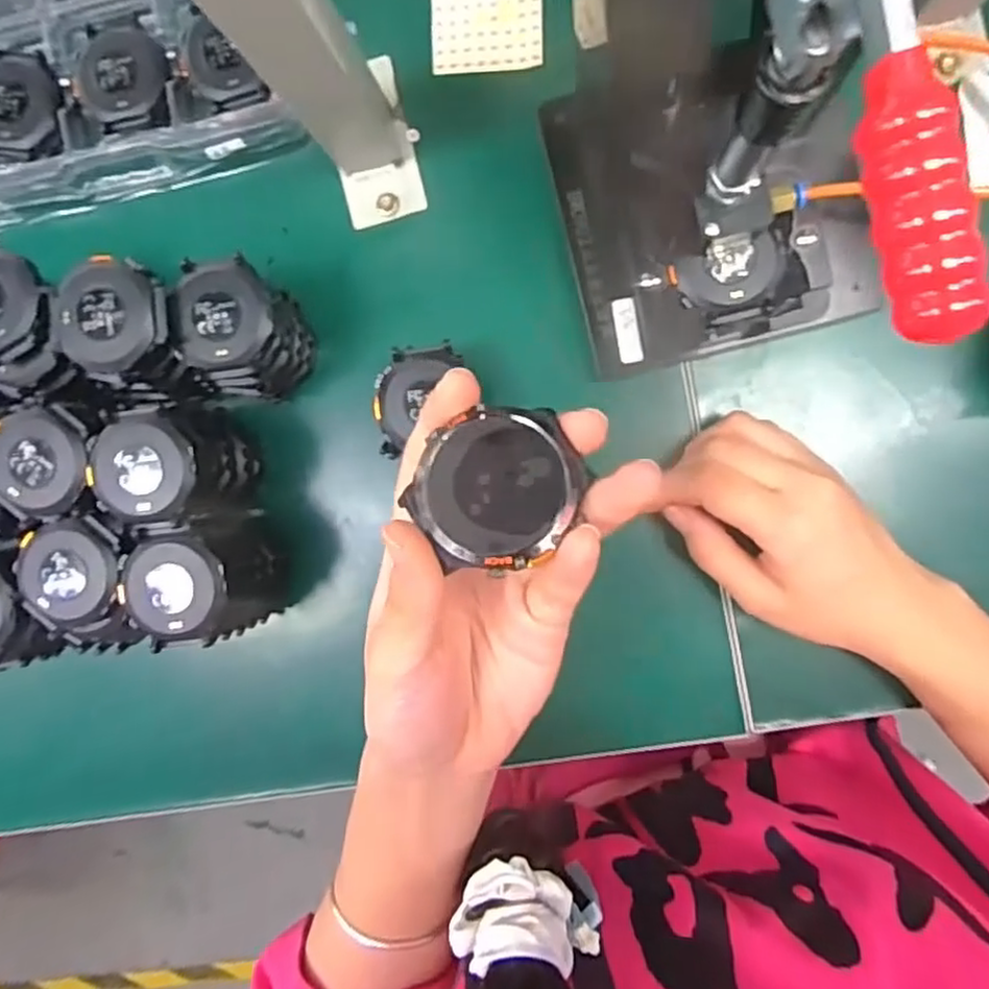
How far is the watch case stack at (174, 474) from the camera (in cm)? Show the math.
Opposite edges: (89, 466), (260, 466)
True size: about 8.3 cm
Size in the image = 260 - 89 = 171 px
Focal length: about 730 px
Distance from the camera = focal length * true size / size in the image = 730 * 8.3 / 171 = 35.4 cm
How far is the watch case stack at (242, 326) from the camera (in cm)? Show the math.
Opposite edges: (171, 330), (311, 331)
True size: about 6.8 cm
Size in the image = sqrt((311 - 171)^2 + (331 - 330)^2) = 140 px
Distance from the camera = focal length * true size / size in the image = 730 * 6.8 / 140 = 35.5 cm
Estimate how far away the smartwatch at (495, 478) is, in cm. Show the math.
Opposite edges: (405, 488), (590, 488)
True size: about 5.4 cm
Size in the image = 590 - 405 = 185 px
Distance from the camera = focal length * true size / size in the image = 730 * 5.4 / 185 = 21.3 cm
